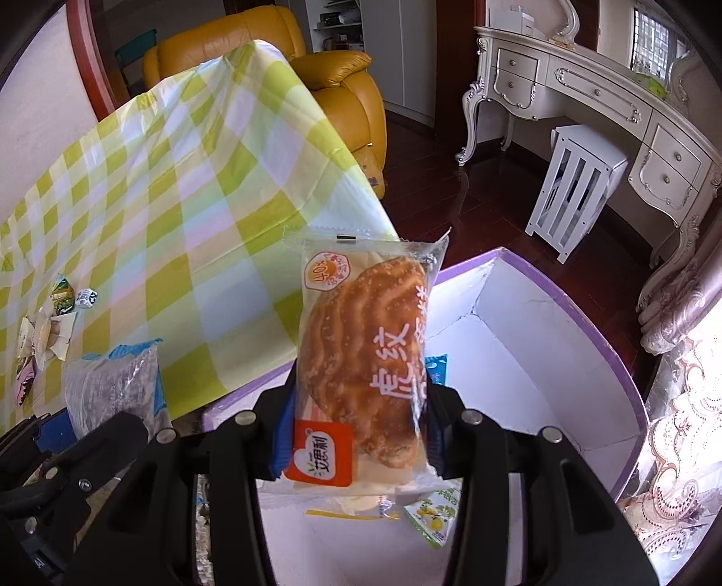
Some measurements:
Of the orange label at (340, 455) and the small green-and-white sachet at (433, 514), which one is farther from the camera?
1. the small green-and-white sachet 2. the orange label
1.
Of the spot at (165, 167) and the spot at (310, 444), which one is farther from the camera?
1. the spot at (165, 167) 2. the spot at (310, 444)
1.
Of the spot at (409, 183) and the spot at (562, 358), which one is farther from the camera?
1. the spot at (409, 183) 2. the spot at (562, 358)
1.
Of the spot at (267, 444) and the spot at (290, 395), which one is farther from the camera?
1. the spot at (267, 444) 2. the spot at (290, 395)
2.
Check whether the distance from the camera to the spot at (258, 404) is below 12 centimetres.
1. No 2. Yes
2.
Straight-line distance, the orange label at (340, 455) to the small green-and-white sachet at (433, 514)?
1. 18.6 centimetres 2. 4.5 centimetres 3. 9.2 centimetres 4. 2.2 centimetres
1.
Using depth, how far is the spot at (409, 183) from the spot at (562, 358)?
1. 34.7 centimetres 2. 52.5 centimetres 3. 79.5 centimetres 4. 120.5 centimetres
4.
